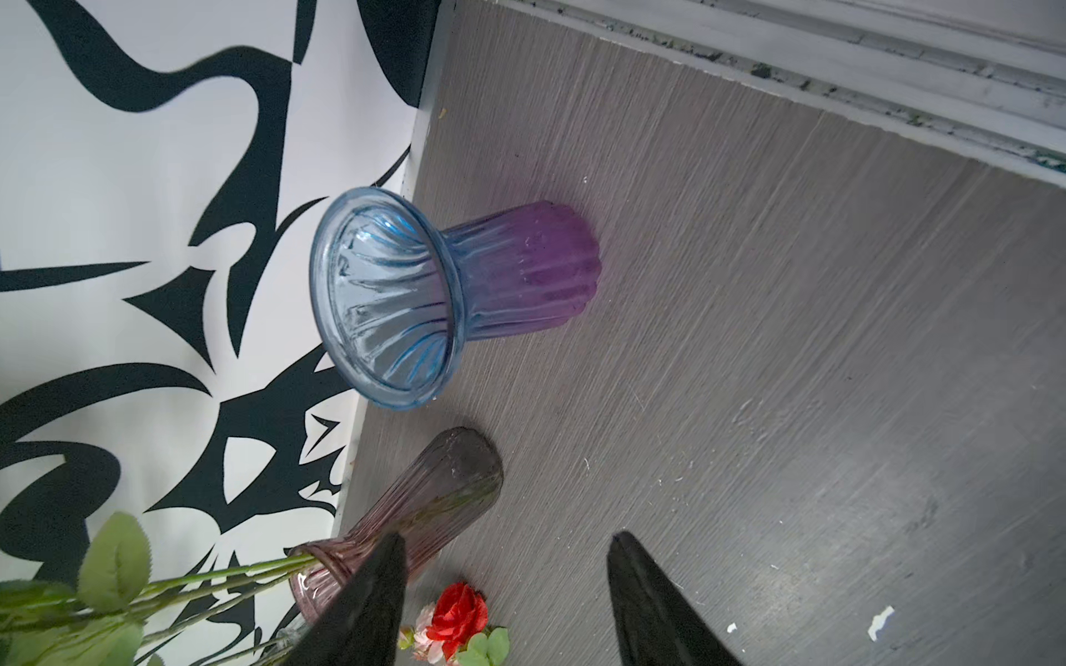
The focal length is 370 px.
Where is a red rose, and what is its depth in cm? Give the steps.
Pixel: (461, 616)
Endpoints: (439, 599), (472, 635)
Size in the image = √((472 - 439)² + (635 - 599)²) = 49 px
True size ≈ 6.3 cm
Distance = focal length · true size / size in the image = 370 · 6.3 / 49 = 47.6 cm
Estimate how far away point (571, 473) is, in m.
0.410
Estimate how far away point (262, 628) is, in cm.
70.7
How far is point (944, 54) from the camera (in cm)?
23.3
